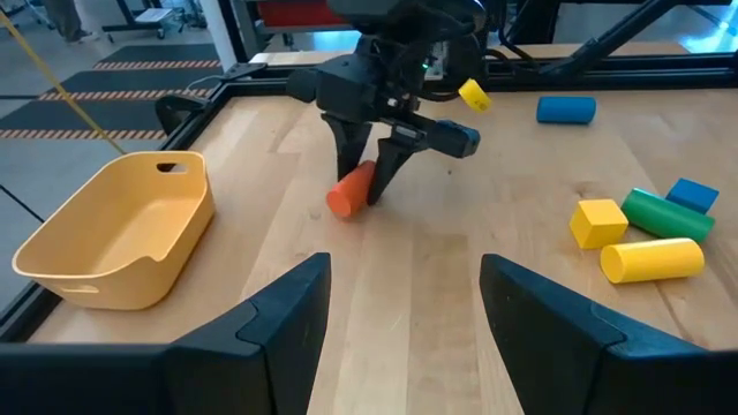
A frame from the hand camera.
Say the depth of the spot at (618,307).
The spot at (618,307) sits about 0.27 meters away.
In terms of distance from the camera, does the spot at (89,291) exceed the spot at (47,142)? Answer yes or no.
no
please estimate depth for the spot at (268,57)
0.70 meters or so.
